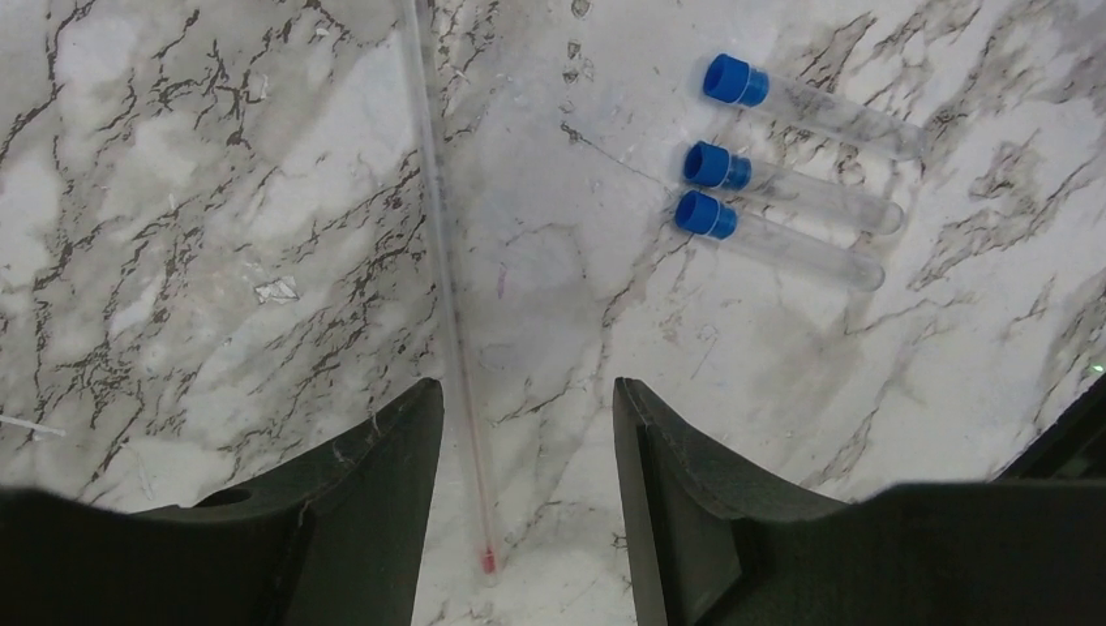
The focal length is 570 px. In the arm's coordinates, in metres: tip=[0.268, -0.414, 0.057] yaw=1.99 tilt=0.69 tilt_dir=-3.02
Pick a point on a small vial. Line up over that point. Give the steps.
Small vial: pixel (819, 111)
Where the gripper would land: (507, 352)
Gap right in the picture ≈ 0.107 m
Gap up in the picture ≈ 0.078 m
Picture right, in the arm's axes = (cos(yaw), sin(yaw)) = (cos(1.99), sin(1.99)) = (-0.407, 0.913)
Picture up, in the arm's axes = (-sin(yaw), cos(yaw)) = (-0.913, -0.407)
Move = gap right × picture right + gap up × picture up = 0.107 × (-0.407, 0.913) + 0.078 × (-0.913, -0.407) = (-0.115, 0.066) m
New position = tip + move = (0.268, -0.414) + (-0.115, 0.066) = (0.153, -0.348) m
Distance to move = √((-0.115)² + 0.066²) = 0.133 m
Lined up to begin with (within 0.02 m)? 0.133 ≥ 0.02, so no
